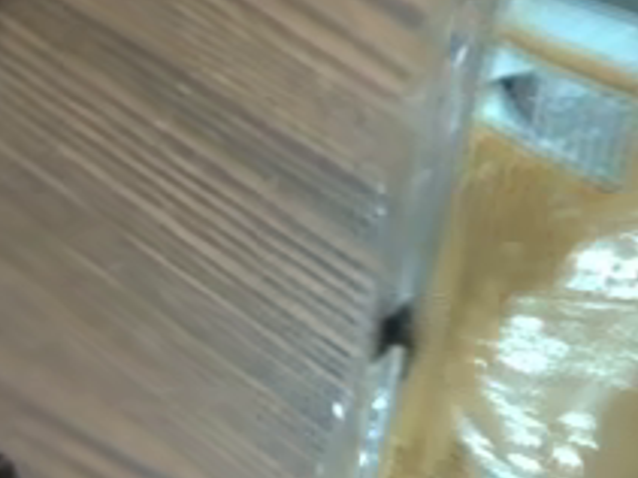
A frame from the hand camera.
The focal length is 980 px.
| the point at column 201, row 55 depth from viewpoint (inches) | 8 |
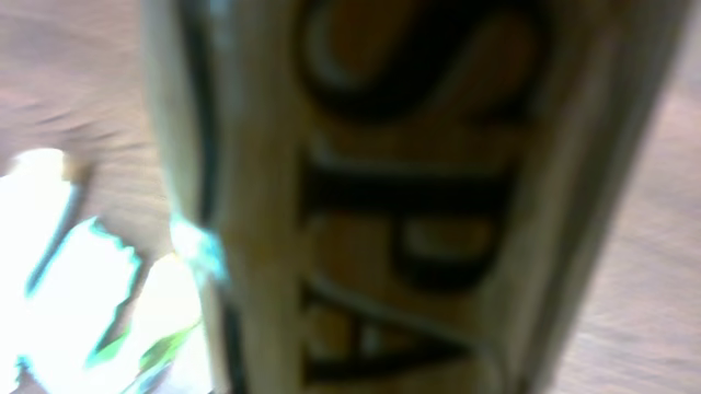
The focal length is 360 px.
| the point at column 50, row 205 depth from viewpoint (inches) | 14 |
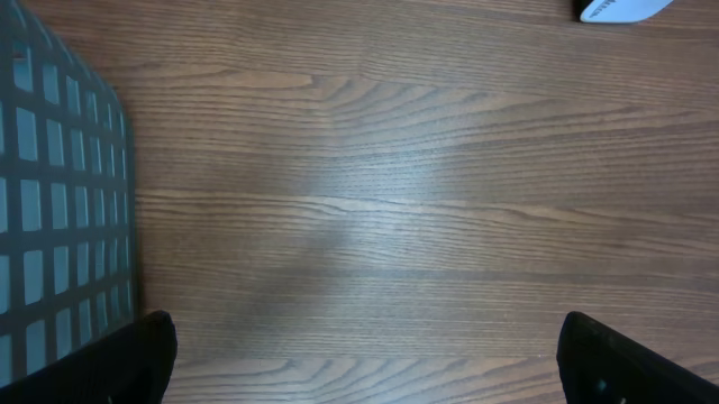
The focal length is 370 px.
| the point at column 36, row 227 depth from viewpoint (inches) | 7 |
